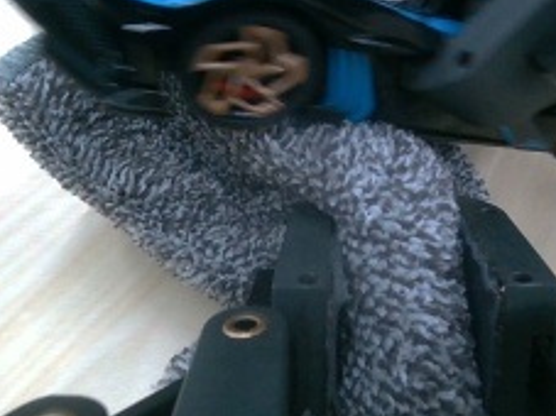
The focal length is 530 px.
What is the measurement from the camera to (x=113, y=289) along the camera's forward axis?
155mm

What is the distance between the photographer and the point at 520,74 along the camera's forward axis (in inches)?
3.35

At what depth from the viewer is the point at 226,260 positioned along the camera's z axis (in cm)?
9.4

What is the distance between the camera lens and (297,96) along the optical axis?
9.0 cm

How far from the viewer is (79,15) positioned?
8.3 cm

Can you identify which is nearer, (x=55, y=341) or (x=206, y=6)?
(x=206, y=6)

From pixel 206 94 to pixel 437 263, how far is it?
0.04 metres

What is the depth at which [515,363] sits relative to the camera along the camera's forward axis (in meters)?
0.07

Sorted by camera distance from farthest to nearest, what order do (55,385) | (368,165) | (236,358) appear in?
(55,385)
(368,165)
(236,358)

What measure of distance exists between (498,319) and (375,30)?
4.9cm

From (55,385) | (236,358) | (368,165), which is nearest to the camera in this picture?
(236,358)

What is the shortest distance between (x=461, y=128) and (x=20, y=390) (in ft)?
0.40

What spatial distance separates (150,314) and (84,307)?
0.02 meters

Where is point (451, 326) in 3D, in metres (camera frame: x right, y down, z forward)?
(0.025, 0.017, 0.073)

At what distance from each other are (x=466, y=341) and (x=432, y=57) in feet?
0.16

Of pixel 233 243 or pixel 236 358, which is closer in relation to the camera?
pixel 236 358

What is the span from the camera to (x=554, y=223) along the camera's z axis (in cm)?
16.7

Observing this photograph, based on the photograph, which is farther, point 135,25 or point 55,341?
point 55,341

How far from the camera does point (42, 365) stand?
14.4 centimetres

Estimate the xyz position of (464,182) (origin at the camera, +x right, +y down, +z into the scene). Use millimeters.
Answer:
(34, -5, 94)

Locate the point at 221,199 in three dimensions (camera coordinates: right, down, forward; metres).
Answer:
(-0.010, -0.002, 0.098)

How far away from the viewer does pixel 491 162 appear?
0.18 metres

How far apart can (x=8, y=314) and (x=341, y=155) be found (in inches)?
4.38
